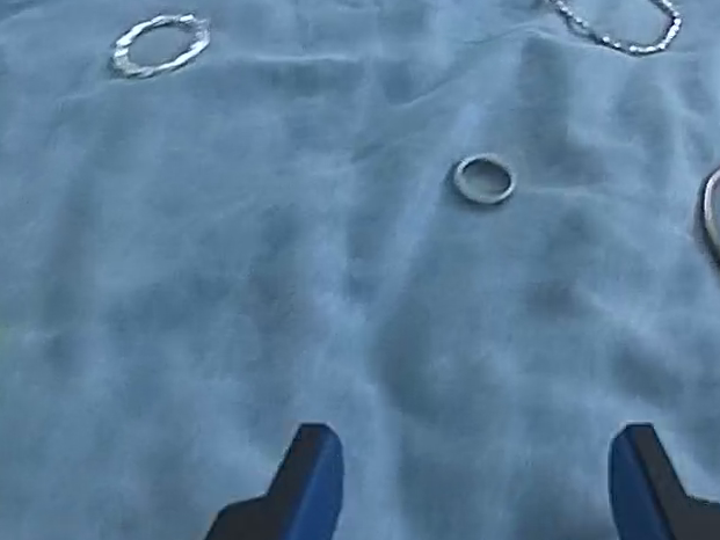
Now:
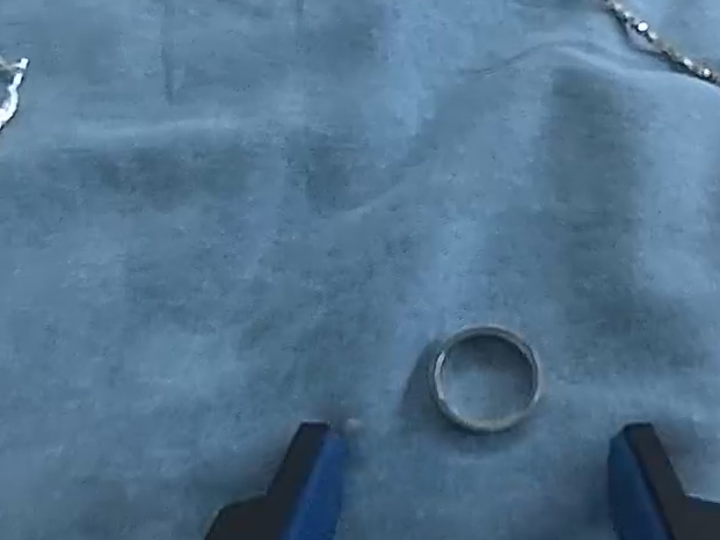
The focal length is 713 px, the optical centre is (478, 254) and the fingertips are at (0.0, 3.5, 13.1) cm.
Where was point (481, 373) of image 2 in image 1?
[480, 176]
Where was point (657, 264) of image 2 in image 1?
[580, 131]
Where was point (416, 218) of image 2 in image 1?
[447, 105]
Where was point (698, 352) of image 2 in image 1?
[603, 173]
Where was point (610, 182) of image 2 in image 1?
[555, 92]
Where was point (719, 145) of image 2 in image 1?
[621, 78]
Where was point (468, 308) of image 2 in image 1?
[475, 146]
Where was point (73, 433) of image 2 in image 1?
[257, 196]
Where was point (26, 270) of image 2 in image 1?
[220, 124]
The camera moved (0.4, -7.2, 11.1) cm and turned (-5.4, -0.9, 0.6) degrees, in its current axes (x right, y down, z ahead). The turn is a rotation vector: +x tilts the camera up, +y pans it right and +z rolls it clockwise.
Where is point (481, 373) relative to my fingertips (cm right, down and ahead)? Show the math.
Same point in image 1: (480, 176)
Lens distortion: small
Corrected for the turn = (480, 176) rotated by (5.4, 0.9, -0.6) degrees = (490, 107)
Parallax in y = 107 − 373 = -266 px
Pixels from centre = 107 − 254 = -147 px
Depth = (focal length × move down − pixels from centre × move ahead) ÷ parallax = (713 × (-7.2) − (-147) × 11.1) ÷ (-266) = (-5133.6 − (-1631.7)) ÷ (-266) = -3501.9 ÷ (-266) = 13.2 cm
Right of the camera = (x − centre x) × depth ÷ focal length = (481 − 478) × 13.2 ÷ 713 = 0.1 cm
Down from the camera = (y − centre y) × depth ÷ focal length = (373 − 254) × 13.2 ÷ 713 = 2.2 cm
From the fingertips = (right, down, depth) − fingertips = (0.1, 2.2, 13.2) − (0.0, 3.5, 13.1) = (0.1, -1.3, 0.1) cm
Would the fingertips close on that exact spot? maybe
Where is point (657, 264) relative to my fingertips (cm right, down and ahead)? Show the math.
Same point in image 1: (580, 131)
Lens distortion: small
Corrected for the turn = (580, 131) rotated by (5.4, 0.9, -0.6) degrees = (592, 59)
Parallax in y = 59 − 264 = -205 px
Pixels from centre = 59 − 254 = -195 px
Depth = (focal length × move down − pixels from centre × move ahead) ÷ parallax = (713 × (-7.2) − (-195) × 11.1) ÷ (-205) = (-5133.6 − (-2164.5)) ÷ (-205) = -2969.1 ÷ (-205) = 14.5 cm
Right of the camera = (x − centre x) × depth ÷ focal length = (657 − 478) × 14.5 ÷ 713 = 3.6 cm
Down from the camera = (y − centre y) × depth ÷ focal length = (264 − 254) × 14.5 ÷ 713 = 0.2 cm
From the fingertips = (right, down, depth) − fingertips = (3.6, 0.2, 14.5) − (0.0, 3.5, 13.1) = (3.6, -3.3, 1.4) cm
Would the fingertips close on that exact spot? no
